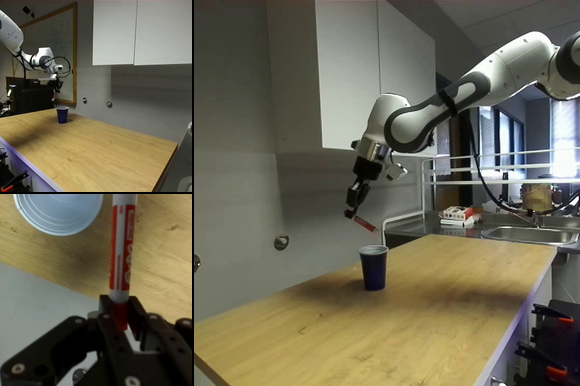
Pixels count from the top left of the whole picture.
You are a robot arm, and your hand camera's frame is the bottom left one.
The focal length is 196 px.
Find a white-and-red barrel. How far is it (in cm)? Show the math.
Pixel: (121, 253)
Endpoints: (110, 260), (131, 262)
Size in the image = sqrt((131 - 110)^2 + (262 - 260)^2) = 21 px
Physical size: about 1.5 cm
Depth = focal length * physical size / size in the image = 196 * 1.5 / 21 = 14.0 cm
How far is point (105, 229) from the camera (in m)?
0.369
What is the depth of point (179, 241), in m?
0.374
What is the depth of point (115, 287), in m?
0.154
